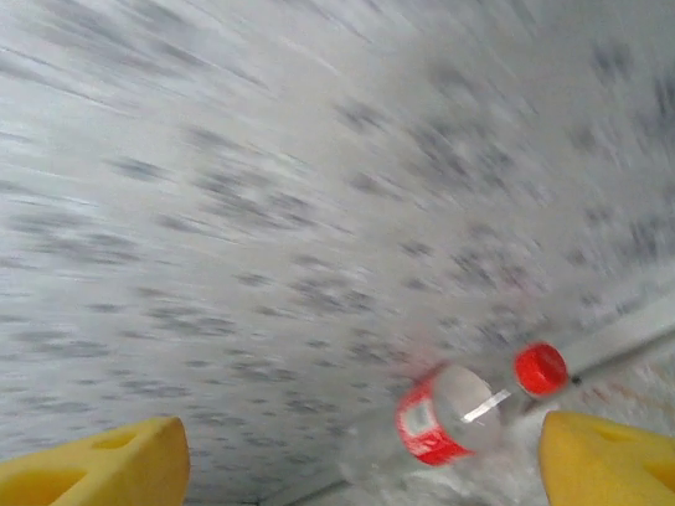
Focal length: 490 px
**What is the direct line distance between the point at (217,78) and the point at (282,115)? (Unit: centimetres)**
It's about 2.5cm.

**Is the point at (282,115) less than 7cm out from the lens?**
no

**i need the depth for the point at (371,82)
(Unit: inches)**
Roughly 6.3in from the viewpoint.

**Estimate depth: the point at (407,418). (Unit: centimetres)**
Estimated at 35.4cm.

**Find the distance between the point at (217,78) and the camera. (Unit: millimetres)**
Estimated at 157mm.

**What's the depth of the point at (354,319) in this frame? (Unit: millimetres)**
That's 294mm.

